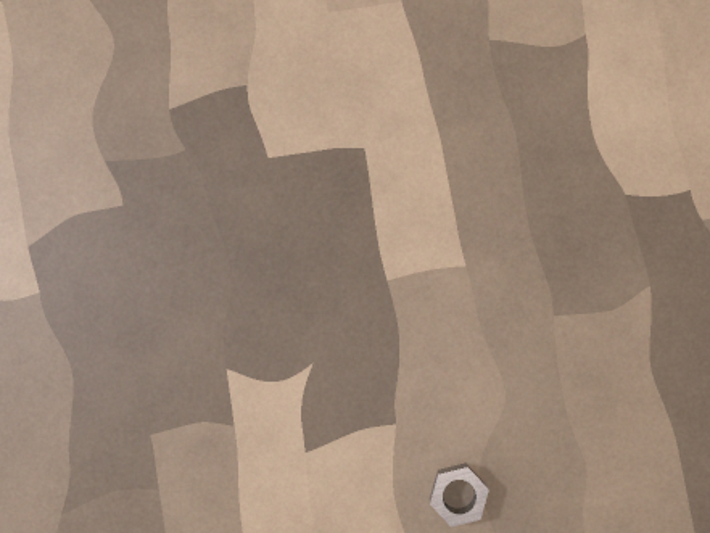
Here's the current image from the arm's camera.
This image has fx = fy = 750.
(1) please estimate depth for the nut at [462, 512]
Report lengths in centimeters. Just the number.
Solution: 36.1
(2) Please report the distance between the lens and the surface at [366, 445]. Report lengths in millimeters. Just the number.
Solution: 379
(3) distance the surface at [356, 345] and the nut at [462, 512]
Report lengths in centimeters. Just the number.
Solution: 9.8
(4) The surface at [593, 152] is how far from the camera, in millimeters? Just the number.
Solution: 384
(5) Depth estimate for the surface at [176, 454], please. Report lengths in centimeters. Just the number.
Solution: 38.6
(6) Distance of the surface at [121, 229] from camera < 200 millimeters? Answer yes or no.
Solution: No
